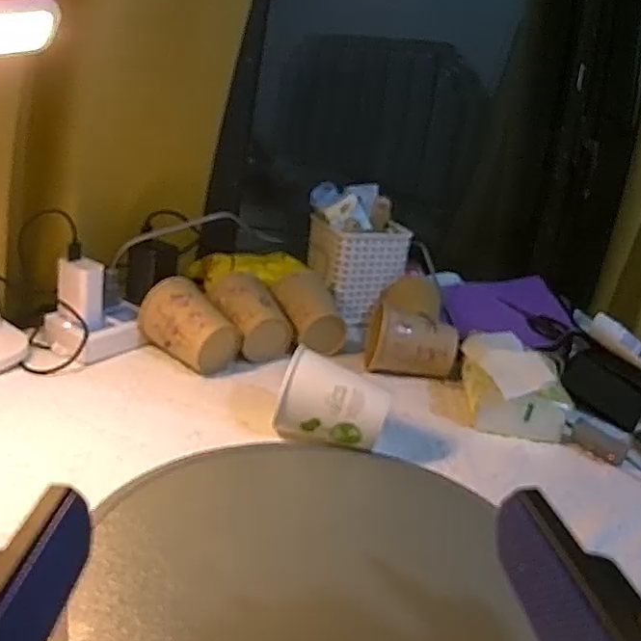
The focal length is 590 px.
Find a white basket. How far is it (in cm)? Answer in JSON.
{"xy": [360, 263], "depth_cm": 68.1}
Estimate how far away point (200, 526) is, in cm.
36.2
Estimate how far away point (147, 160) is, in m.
0.578
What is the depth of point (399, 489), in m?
0.427
